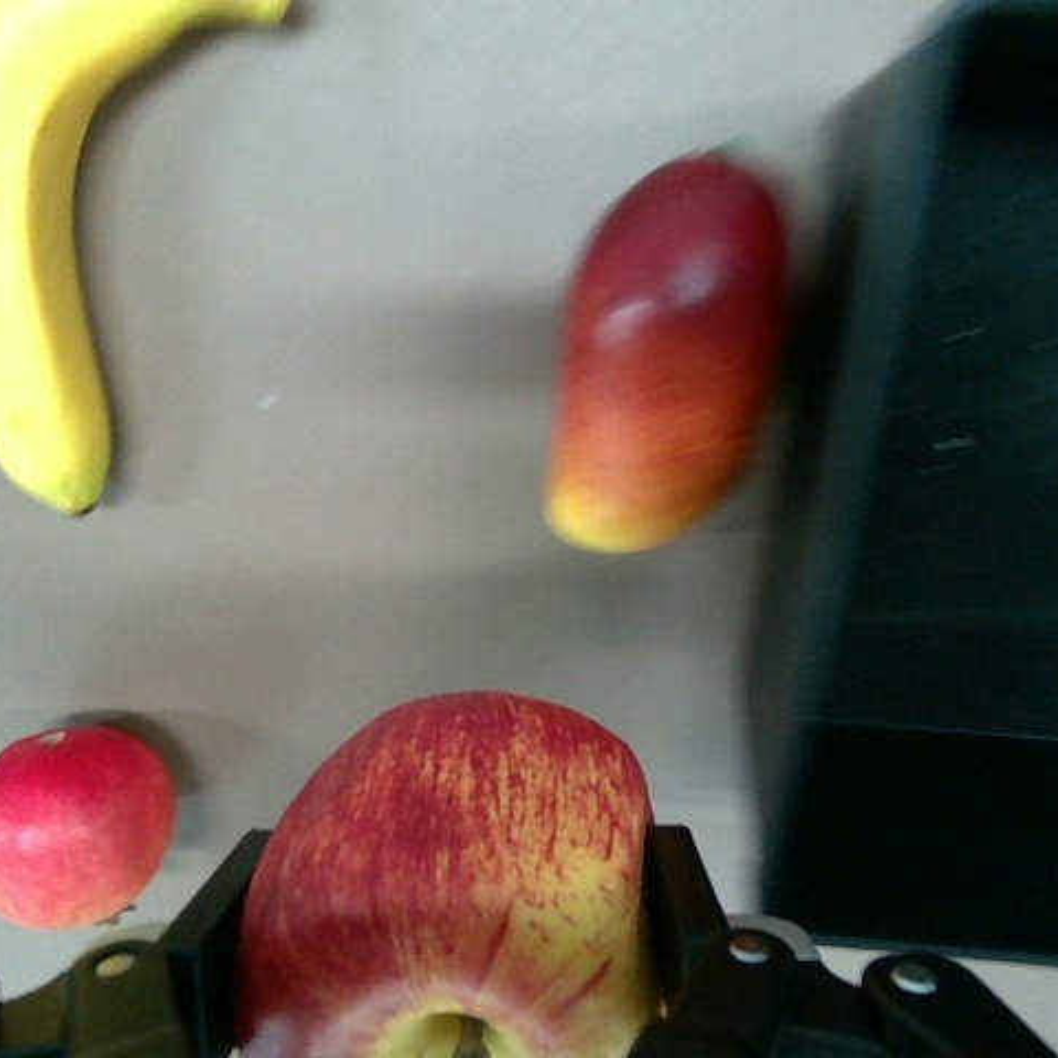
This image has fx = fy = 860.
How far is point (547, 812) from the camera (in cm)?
13.2
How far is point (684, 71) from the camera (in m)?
0.248
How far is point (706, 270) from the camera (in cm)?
21.8
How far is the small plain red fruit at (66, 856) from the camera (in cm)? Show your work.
Physical size ≈ 7.6 cm
Endpoints: (66, 728), (66, 929)
Size in the image = 929 − 728 = 201 px
Depth = focal length × physical size / size in the image = 860 × 7.6 / 201 = 32.5 cm
